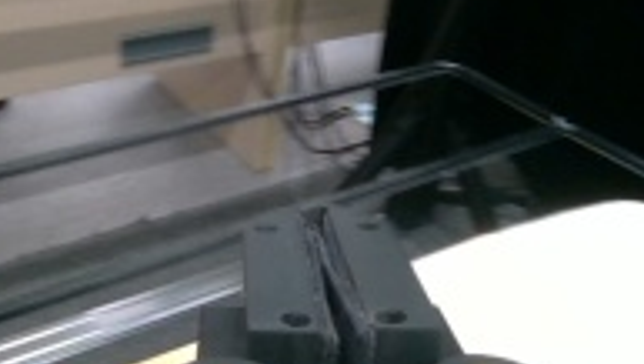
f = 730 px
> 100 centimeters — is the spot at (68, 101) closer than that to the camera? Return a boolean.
false
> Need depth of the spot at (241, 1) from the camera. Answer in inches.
61.9 inches
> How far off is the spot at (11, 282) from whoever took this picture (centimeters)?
137.0 centimeters
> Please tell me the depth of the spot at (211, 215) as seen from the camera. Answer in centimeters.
165.0 centimeters
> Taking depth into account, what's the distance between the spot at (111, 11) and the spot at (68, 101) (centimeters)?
68.6 centimeters
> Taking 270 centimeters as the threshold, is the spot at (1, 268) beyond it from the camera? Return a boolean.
false
